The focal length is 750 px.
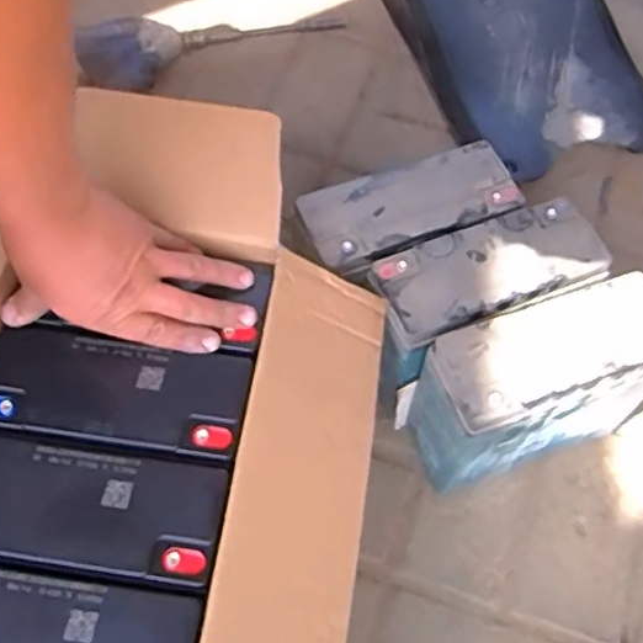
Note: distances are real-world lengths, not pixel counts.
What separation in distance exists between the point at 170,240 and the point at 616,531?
1.455 feet

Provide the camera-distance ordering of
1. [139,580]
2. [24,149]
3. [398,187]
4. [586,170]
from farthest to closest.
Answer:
[586,170], [398,187], [139,580], [24,149]

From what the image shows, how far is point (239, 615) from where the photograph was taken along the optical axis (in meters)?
0.422

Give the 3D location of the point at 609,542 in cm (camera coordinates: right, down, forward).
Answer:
(24.5, 18.9, 62.6)

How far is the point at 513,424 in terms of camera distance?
52.3 centimetres

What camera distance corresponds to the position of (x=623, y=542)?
0.625 meters

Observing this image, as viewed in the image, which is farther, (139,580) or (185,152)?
(185,152)

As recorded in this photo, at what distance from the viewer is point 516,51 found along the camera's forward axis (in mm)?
868

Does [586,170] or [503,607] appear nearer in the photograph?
[503,607]

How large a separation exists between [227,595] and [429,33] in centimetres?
70.1

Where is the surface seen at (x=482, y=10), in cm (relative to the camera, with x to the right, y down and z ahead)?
(18.9, -36.6, 88.7)

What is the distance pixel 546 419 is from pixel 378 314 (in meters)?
0.145

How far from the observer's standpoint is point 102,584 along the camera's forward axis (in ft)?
1.433

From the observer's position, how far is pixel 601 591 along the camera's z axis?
0.606m

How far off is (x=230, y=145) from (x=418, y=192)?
15.5 cm

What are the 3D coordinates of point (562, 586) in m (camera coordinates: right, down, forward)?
(0.201, 0.221, 0.611)

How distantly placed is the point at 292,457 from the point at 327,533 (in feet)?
0.174

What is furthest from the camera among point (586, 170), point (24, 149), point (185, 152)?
point (586, 170)

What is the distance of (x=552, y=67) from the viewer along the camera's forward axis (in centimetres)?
86.4

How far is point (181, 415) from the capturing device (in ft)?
1.600

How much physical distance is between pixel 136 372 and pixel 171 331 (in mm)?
37

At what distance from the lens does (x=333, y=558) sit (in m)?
0.465

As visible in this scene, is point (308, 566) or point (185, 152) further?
point (185, 152)
